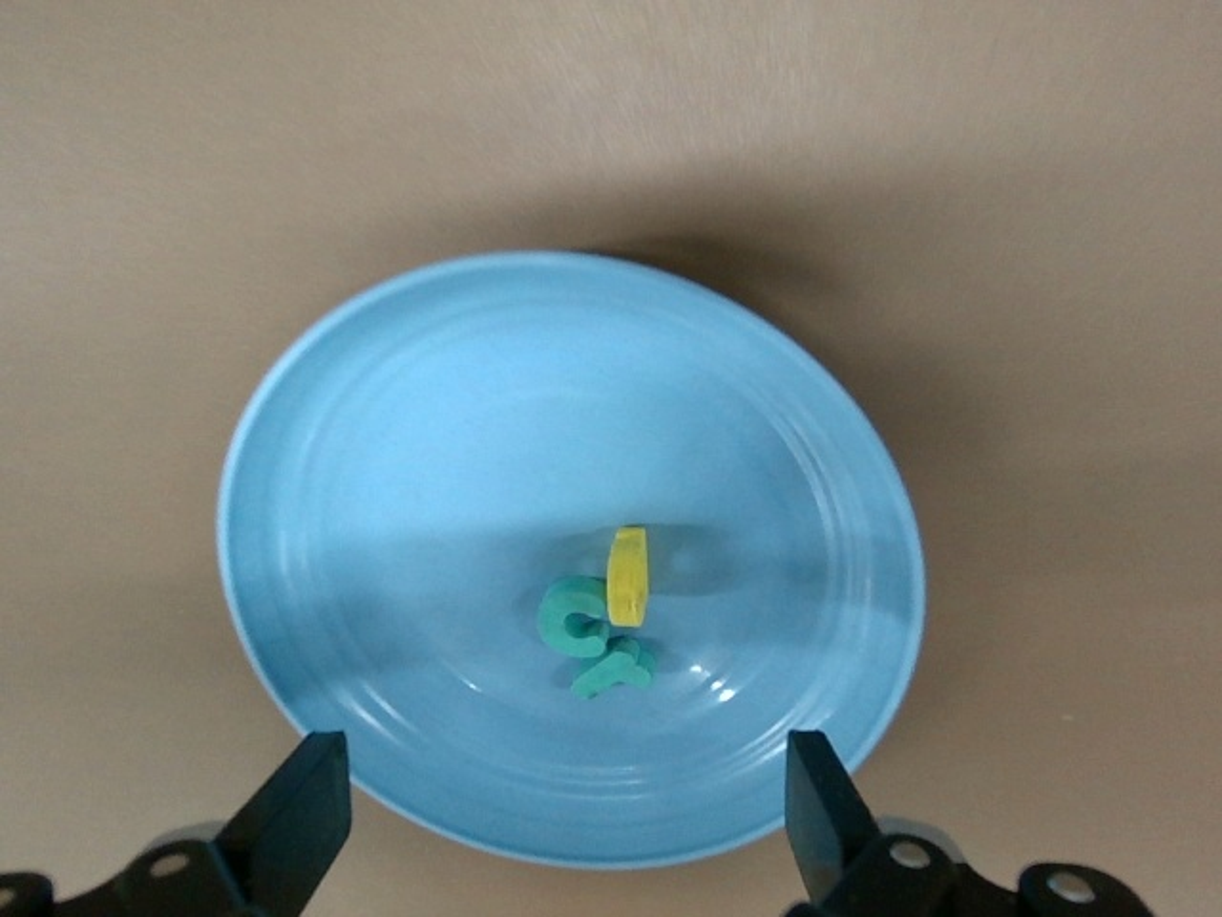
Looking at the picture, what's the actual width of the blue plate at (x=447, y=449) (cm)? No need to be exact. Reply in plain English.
19cm or so.
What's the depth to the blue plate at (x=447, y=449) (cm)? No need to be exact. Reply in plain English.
Estimated at 21cm.
